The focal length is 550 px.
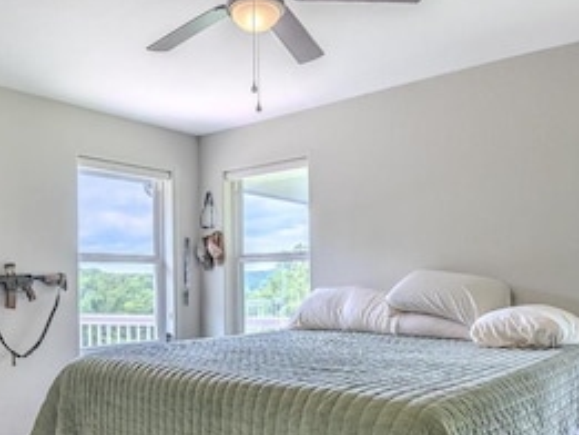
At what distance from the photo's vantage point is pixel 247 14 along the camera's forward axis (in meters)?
2.15

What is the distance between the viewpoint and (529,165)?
10.9 ft

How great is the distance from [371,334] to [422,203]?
96cm

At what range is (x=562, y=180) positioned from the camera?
10.5 ft

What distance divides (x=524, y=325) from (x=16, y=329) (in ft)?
10.4

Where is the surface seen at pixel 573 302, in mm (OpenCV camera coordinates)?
(1578, 499, 3084)

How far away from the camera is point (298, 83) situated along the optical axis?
3.81 m

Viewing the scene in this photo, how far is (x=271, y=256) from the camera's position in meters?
4.66

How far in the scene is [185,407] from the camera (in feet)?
6.21

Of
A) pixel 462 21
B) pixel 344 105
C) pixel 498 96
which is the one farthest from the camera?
pixel 344 105

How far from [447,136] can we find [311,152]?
107cm

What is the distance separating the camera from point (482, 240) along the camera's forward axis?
11.3 ft

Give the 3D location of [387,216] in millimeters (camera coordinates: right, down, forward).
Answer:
(675, 21, 3887)

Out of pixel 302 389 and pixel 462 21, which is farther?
pixel 462 21

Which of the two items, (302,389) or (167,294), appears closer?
(302,389)

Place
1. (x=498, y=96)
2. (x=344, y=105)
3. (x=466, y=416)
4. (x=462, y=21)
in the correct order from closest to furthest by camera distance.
(x=466, y=416), (x=462, y=21), (x=498, y=96), (x=344, y=105)

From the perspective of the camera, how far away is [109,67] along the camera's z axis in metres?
3.39

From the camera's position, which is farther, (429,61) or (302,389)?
(429,61)

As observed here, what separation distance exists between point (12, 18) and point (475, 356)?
275 centimetres

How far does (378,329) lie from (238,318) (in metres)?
1.69

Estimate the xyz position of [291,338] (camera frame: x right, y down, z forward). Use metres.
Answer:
(0.01, 0.74, 3.19)

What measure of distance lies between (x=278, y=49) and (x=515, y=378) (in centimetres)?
216

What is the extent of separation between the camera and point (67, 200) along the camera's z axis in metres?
3.95
